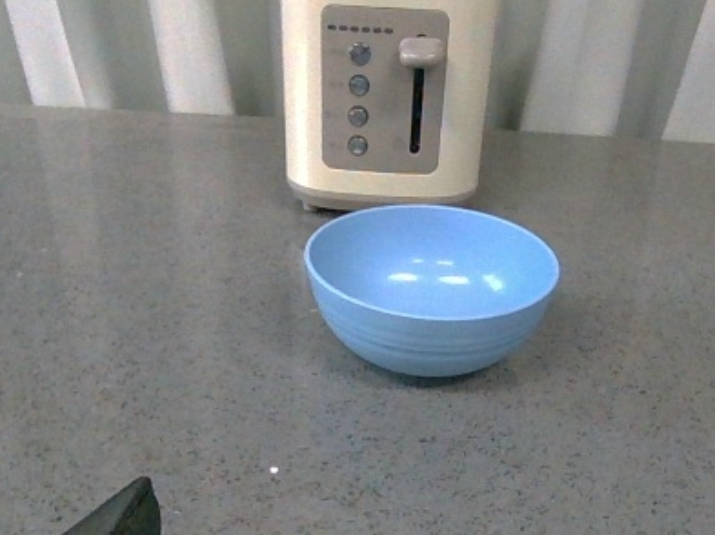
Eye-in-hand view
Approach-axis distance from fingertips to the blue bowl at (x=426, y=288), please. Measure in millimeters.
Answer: 330 mm.
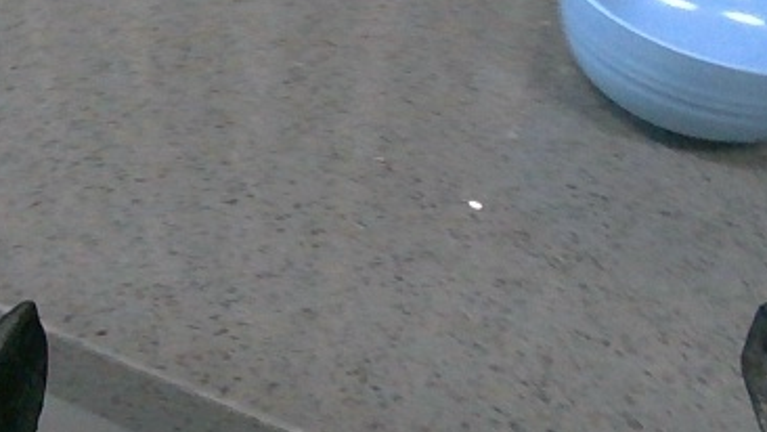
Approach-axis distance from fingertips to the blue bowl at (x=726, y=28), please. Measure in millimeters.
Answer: 296 mm.
